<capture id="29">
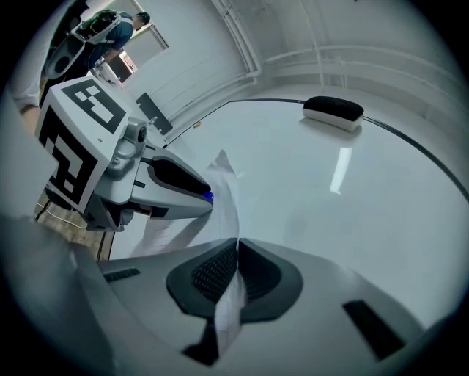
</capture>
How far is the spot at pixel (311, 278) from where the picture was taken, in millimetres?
74
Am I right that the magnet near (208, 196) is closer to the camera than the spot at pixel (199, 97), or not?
Yes.
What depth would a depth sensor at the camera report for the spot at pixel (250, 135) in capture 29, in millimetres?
242
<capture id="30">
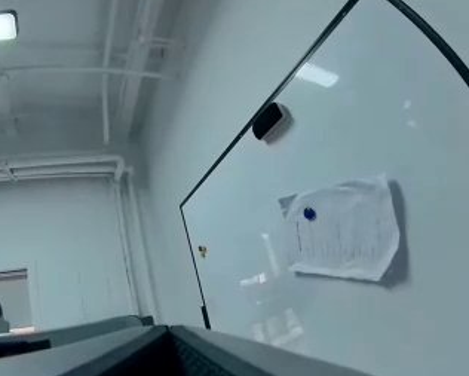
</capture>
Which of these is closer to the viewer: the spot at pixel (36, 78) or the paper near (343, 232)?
paper near (343, 232)
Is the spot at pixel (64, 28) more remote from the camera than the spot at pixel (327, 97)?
Yes.
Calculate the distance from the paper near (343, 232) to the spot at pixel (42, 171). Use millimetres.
2656
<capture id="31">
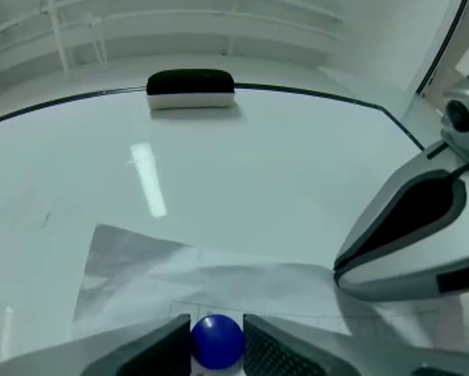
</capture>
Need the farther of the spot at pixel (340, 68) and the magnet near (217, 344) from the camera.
spot at pixel (340, 68)
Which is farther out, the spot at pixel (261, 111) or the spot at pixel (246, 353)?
spot at pixel (261, 111)
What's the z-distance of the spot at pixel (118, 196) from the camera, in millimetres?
144
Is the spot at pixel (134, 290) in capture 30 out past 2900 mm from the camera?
No.
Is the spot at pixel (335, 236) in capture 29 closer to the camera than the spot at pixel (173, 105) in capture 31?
Yes.
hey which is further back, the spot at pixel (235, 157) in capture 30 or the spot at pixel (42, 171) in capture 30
spot at pixel (42, 171) in capture 30
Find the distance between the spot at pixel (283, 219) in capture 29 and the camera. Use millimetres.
111
